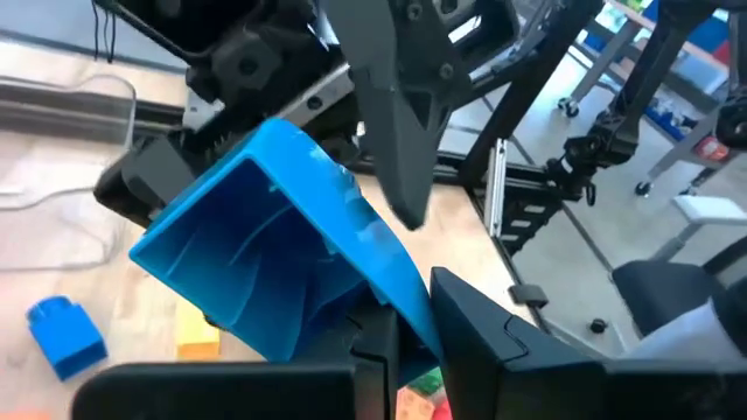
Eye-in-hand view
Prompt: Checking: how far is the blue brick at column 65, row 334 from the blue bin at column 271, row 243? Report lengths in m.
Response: The distance is about 0.271 m.

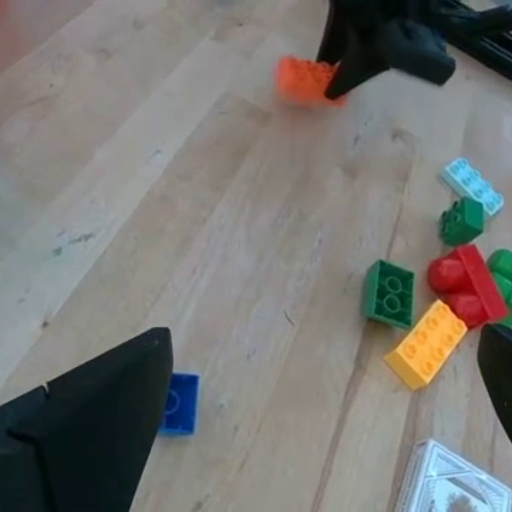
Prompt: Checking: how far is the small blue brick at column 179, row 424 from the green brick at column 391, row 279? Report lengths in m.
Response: The distance is about 0.182 m.

